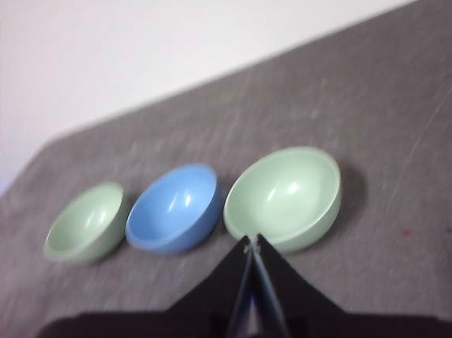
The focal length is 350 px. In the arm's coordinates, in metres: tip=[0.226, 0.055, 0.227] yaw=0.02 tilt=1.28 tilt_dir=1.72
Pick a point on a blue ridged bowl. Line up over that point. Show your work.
Blue ridged bowl: at (174, 206)
Where the gripper would land: below the picture
Error right in the picture ≈ -0.211 m
Error up in the picture ≈ 0.296 m
Picture right, in the arm's axes = (cos(yaw), sin(yaw)) = (cos(0.02), sin(0.02)) = (1.000, 0.020)
Picture up, in the arm's axes = (-sin(yaw), cos(yaw)) = (-0.020, 1.000)
Move = error right × picture right + error up × picture up = -0.211 × (1.000, 0.020) + 0.296 × (-0.020, 1.000) = (-0.217, 0.292) m
Target = tip + move = (0.226, 0.055) + (-0.217, 0.292) = (0.009, 0.347) m
Length of the move = √((-0.217)² + 0.292²) = 0.364 m
Lined up before moving (within 0.02 m)? 0.364 ≥ 0.02, so no
